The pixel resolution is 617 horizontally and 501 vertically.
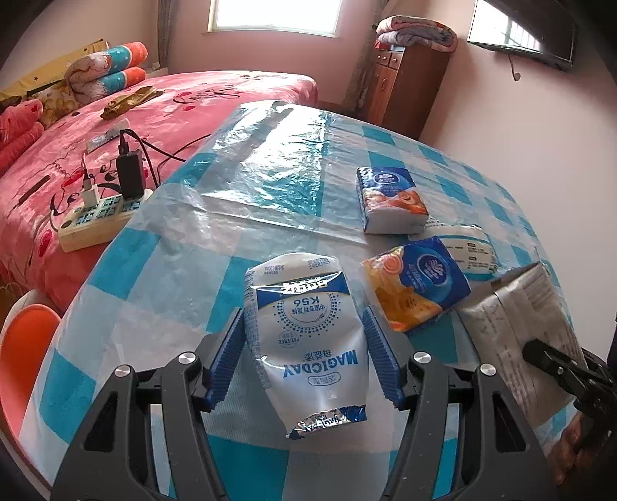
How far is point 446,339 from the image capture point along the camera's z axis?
0.14 m

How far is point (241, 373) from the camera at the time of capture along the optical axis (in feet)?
0.35

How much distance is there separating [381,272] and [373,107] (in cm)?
192.7

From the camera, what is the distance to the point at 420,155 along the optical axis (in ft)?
1.13

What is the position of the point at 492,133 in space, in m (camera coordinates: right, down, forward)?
(0.801, -0.506, 0.673)

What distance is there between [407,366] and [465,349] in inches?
4.40

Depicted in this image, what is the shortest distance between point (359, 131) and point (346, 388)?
372 millimetres

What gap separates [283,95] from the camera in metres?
0.78

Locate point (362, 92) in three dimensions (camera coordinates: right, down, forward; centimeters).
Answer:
(60.0, -165.1, 199.2)

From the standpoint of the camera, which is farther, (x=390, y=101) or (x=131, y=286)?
(x=390, y=101)

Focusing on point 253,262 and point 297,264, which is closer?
point 297,264

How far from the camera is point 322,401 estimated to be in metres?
0.08

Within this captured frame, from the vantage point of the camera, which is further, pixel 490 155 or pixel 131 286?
pixel 490 155

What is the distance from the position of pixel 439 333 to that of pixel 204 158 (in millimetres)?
256

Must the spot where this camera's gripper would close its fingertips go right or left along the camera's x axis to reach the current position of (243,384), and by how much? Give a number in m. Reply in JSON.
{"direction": "left", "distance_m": 0.031}

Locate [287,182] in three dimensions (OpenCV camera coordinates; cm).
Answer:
(-1.6, -6.5, 21.5)

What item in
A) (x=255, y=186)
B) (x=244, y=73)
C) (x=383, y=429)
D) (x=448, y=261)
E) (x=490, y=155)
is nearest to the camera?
(x=383, y=429)

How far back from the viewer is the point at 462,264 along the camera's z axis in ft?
0.53

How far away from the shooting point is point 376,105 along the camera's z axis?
1511 mm

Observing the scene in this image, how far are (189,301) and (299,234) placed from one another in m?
0.09

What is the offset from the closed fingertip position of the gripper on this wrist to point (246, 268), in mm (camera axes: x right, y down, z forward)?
(-38, -24, 19)

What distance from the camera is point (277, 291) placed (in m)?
0.12

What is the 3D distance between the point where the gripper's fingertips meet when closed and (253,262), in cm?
4.9

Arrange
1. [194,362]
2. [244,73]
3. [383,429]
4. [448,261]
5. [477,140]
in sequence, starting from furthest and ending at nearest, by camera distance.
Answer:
1. [244,73]
2. [477,140]
3. [448,261]
4. [383,429]
5. [194,362]

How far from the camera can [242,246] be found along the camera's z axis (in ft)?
0.52

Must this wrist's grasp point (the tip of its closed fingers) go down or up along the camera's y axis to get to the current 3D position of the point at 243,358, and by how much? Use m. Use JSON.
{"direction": "down", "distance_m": 0.022}

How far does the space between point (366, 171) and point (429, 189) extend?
0.395 feet
